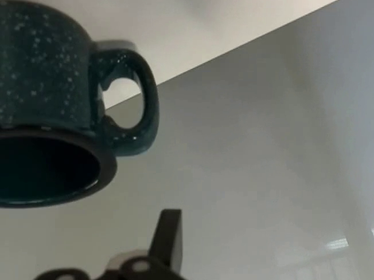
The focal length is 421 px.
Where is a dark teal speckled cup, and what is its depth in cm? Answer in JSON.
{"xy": [15, 69], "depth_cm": 21.6}
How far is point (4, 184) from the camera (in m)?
0.267
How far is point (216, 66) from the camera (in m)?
1.066
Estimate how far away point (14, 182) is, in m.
0.271
